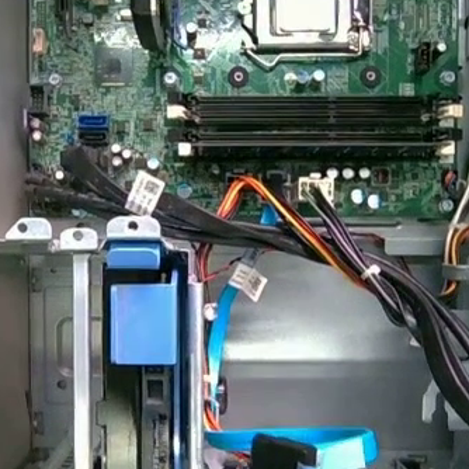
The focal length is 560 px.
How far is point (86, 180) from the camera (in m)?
0.267
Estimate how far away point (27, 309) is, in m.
0.331
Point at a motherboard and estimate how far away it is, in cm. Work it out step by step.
Position in the image: (289, 62)
Edge pixels: (30, 77), (459, 77)
Apparent size = 459 − 30 = 429 px
True size ≈ 24.6 cm
Depth = focal length × true size / apparent size = 560 × 24.6 / 429 = 32.1 cm
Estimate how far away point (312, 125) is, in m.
0.310
